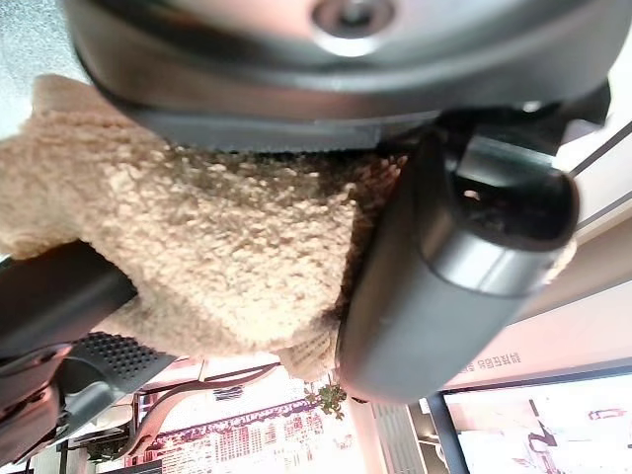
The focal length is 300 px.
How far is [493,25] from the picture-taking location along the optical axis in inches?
1.79

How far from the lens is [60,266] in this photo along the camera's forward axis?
3.24 inches

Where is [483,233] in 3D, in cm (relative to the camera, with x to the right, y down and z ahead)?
(2.6, -0.3, 5.2)

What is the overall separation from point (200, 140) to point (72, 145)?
1.62 inches

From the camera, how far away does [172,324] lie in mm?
88

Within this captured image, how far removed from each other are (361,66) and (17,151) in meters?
0.10

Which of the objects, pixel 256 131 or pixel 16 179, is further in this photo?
pixel 16 179

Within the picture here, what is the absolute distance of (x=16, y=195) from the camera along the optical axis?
0.09 meters

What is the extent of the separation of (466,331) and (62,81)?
0.14 metres

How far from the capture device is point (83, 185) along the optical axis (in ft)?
0.26

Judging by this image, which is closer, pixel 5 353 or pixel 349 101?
pixel 349 101

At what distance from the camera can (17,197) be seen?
0.09 m

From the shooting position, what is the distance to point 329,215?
0.234 ft

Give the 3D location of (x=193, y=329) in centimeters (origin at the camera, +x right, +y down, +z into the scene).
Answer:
(-3.9, 2.2, 8.4)

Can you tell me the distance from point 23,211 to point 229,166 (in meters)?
0.07

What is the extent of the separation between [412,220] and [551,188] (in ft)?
0.09

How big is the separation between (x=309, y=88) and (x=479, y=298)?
50mm

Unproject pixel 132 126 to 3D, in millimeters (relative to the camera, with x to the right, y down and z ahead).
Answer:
(-49, -31, 74)

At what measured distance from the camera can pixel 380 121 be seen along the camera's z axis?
0.193 ft

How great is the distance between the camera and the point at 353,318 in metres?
0.08
